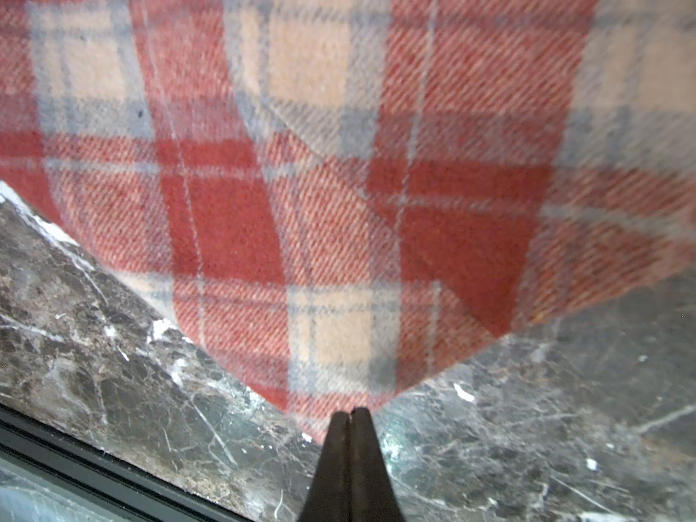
Need depth of the point at (481, 471) from the camera.
Approximately 13.3 centimeters
Need depth of the point at (98, 356) from the camera.
Approximately 17.2 centimeters
Need depth of the point at (279, 202) from the camera.
Approximately 10.4 centimeters
Need depth of the point at (7, 496) from the camera.
Approximately 25.5 centimeters
Need depth of the point at (240, 404) from the camera.
Approximately 15.6 centimeters
Need depth of the point at (58, 179) from the camera.
Approximately 12.1 centimeters
Is the point at (579, 373) less than 5 centimeters from the camera? Return a boolean.
False
How far apart, point to point, are the point at (481, 471) and the point at (98, 356)?
Approximately 21.3 centimeters
